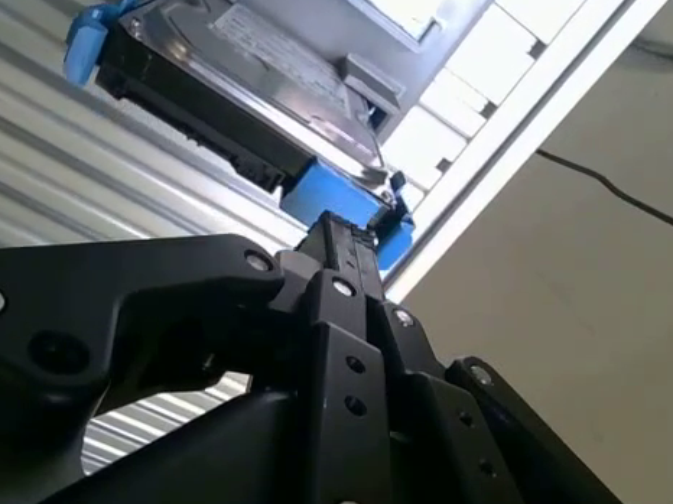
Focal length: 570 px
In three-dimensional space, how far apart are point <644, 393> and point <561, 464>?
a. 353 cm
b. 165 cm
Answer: b. 165 cm
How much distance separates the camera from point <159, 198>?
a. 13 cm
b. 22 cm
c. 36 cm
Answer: c. 36 cm
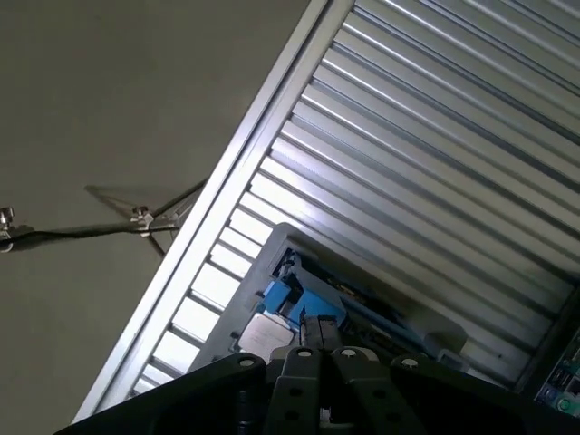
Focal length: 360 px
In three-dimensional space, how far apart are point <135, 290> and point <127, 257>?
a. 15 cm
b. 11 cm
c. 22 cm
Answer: b. 11 cm
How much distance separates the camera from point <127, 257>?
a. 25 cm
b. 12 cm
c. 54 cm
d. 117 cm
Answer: d. 117 cm
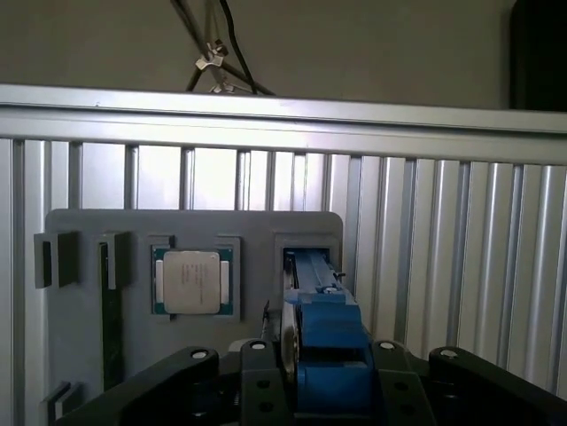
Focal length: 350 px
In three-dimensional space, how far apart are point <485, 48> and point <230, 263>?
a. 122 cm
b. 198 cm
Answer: a. 122 cm
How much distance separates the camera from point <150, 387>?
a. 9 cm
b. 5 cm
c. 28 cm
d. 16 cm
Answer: a. 9 cm
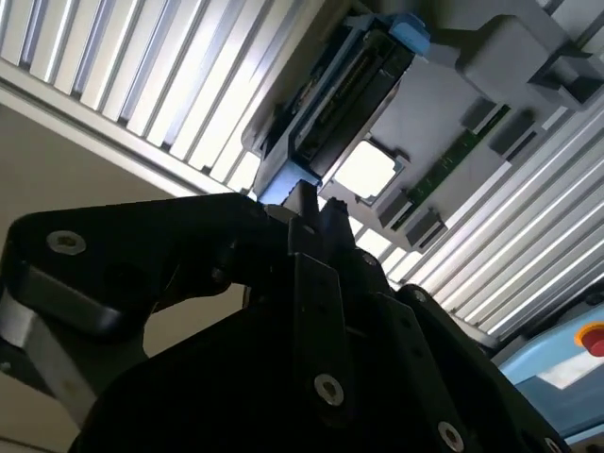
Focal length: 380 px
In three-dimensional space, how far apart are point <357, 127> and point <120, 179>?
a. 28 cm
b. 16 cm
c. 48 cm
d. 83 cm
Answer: a. 28 cm
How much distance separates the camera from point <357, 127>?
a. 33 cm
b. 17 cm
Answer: b. 17 cm
